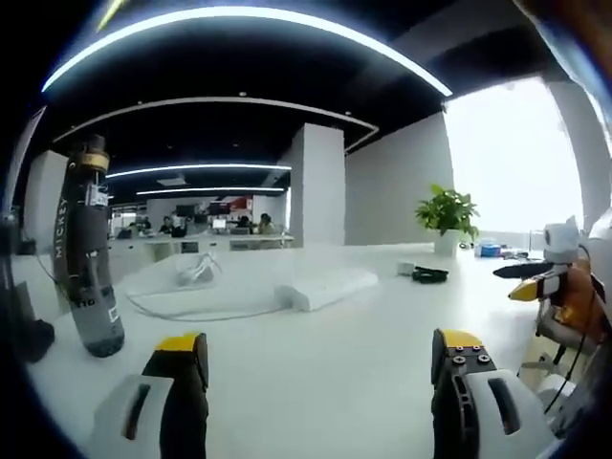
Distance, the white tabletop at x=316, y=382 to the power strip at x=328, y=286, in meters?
0.226 meters
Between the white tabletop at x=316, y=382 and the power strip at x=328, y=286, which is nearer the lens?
The white tabletop
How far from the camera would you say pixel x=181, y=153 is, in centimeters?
343.4 centimeters
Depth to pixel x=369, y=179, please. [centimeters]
323.2 centimeters
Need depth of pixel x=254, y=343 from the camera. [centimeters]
19.9 centimeters
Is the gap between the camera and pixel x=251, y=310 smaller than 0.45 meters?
Yes
